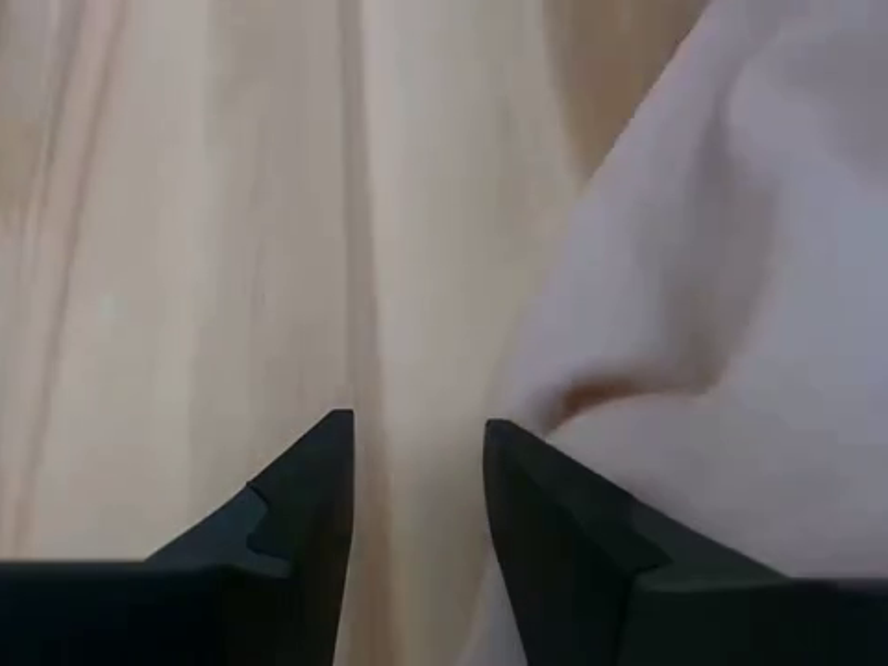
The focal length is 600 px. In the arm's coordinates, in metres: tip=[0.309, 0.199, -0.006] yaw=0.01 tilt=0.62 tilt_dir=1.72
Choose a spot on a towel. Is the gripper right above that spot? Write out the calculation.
Towel: pixel (755, 278)
Going straight down, the gripper lands at: (425, 441)
Gap right in the picture ≈ 0.065 m
Gap up in the picture ≈ 0.031 m
Picture right, in the arm's axes = (cos(yaw), sin(yaw)) = (cos(0.01), sin(0.01)) = (1.000, 0.010)
Picture up, in the arm's axes = (-sin(yaw), cos(yaw)) = (-0.010, 1.000)
Move = gap right × picture right + gap up × picture up = 0.065 × (1.000, 0.010) + 0.031 × (-0.010, 1.000) = (0.065, 0.032) m
Target = tip + move = (0.309, 0.199) + (0.065, 0.032) = (0.374, 0.231) m
Distance to move = √(0.065² + 0.032²) = 0.072 m
Lined up (within 0.02 m)? 0.072 ≥ 0.02, so no
